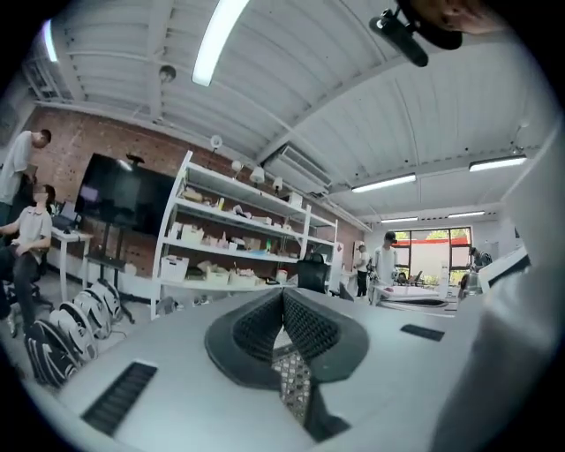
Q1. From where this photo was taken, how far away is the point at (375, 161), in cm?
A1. It's 196.1cm away.

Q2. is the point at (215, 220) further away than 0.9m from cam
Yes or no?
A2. yes

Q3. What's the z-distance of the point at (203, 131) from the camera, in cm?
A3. The camera is 191.1cm from the point at (203, 131).

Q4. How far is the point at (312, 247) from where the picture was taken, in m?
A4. About 3.150m from the camera.

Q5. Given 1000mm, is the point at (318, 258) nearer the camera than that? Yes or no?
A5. no

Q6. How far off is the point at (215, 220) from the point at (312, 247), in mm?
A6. Around 2242mm, point to point.

